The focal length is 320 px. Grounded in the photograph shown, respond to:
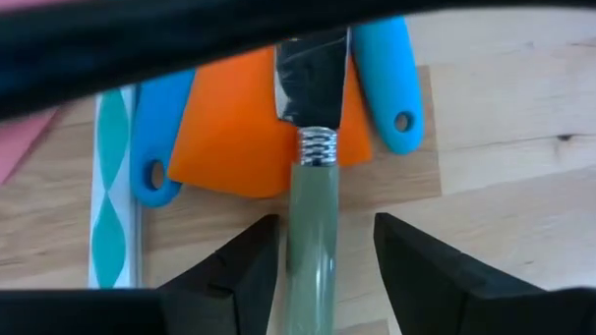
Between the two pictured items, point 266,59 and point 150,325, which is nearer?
point 150,325

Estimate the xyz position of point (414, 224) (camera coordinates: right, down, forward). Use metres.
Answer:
(0.043, 0.021, 0.116)

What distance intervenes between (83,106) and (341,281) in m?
0.10

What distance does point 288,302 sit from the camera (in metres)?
0.10

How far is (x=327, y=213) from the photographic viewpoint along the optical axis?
93 millimetres

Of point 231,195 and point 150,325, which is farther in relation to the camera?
point 231,195

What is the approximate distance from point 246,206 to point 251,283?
0.04 m

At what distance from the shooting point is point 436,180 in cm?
11.4

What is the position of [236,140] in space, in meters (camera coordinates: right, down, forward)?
(-0.017, -0.007, 0.086)

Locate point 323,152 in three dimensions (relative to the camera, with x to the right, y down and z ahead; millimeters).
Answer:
(7, -4, 89)

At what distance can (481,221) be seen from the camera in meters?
0.12

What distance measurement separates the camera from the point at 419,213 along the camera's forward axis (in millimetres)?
115

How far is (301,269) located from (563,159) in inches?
4.18

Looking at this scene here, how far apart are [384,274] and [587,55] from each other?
10.7 cm

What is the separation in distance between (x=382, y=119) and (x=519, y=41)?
0.06 metres

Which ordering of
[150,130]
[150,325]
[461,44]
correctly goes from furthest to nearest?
[461,44] → [150,130] → [150,325]

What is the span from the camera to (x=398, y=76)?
3.91 inches

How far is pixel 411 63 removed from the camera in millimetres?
100

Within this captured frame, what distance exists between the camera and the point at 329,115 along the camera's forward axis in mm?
88

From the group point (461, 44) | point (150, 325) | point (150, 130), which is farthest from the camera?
point (461, 44)

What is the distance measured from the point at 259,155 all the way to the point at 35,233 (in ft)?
0.27

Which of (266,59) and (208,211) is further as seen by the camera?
(208,211)

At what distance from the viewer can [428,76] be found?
0.11 metres
